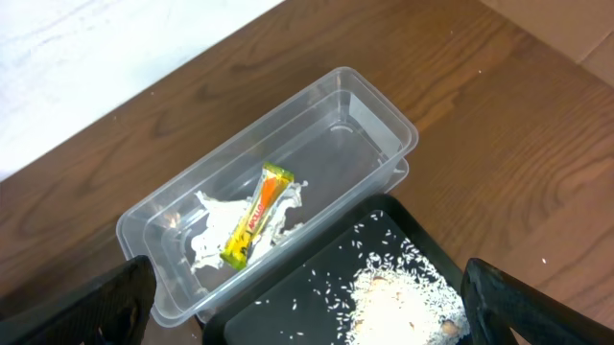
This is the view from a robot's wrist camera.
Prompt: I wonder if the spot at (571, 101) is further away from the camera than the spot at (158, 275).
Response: yep

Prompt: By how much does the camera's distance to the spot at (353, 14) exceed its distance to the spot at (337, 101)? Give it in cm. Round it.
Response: 13 cm

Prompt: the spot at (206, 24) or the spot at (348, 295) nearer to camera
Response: the spot at (348, 295)

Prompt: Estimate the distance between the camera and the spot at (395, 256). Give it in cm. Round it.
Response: 38 cm

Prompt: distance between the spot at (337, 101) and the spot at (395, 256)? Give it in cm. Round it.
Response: 21 cm

